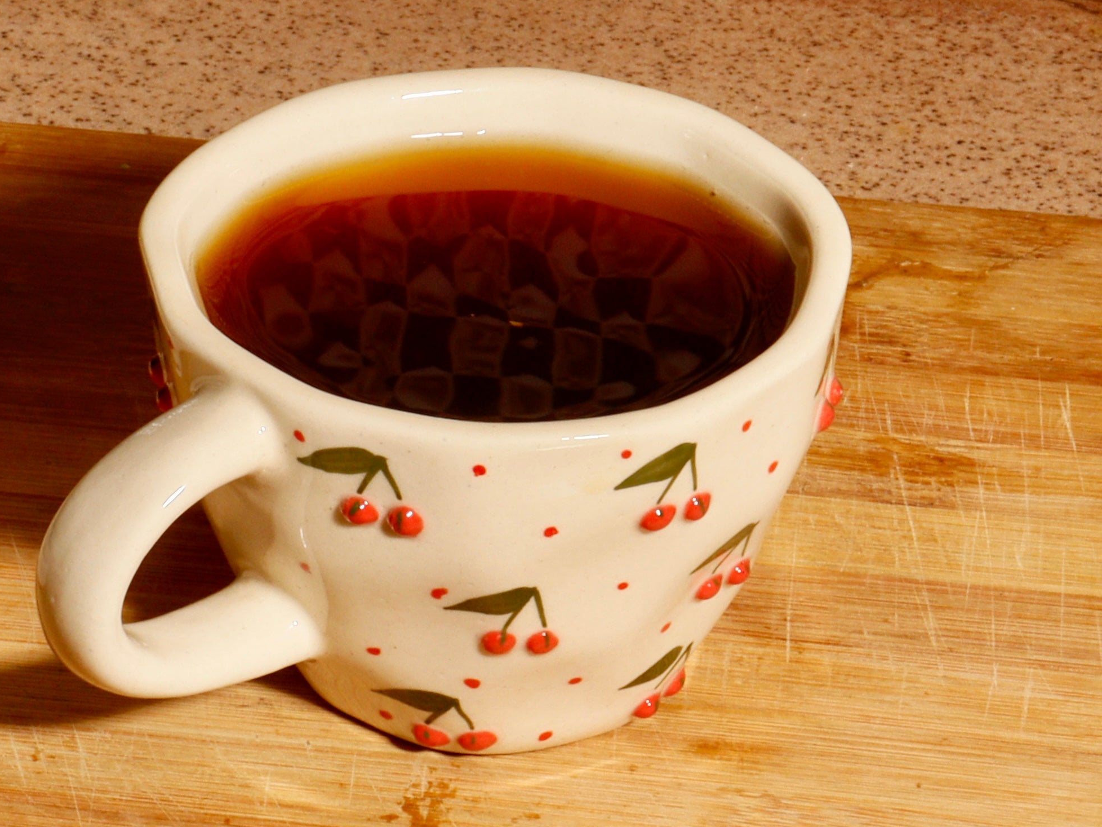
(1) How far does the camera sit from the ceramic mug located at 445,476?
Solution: 320 millimeters
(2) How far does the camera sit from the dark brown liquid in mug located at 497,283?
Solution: 363 millimeters
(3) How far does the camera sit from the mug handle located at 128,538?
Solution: 316 millimeters
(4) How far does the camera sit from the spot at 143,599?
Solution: 388 millimeters
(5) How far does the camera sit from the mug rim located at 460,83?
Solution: 381 millimeters
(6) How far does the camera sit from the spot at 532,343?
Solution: 353 millimeters
